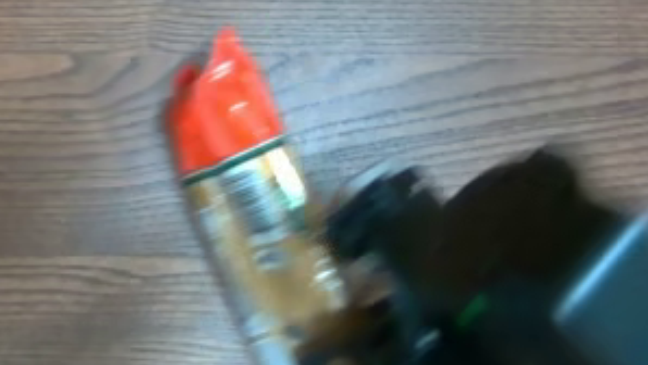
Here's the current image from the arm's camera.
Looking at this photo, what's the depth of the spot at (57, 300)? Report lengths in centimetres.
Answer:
40.1 cm
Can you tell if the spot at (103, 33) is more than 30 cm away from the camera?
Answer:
yes
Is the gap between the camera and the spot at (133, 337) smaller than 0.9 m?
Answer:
yes
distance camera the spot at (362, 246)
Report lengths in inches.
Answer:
12.5 in
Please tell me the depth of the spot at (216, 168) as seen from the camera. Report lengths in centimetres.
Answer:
38.8 cm
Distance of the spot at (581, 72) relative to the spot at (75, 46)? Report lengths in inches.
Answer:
12.7 in
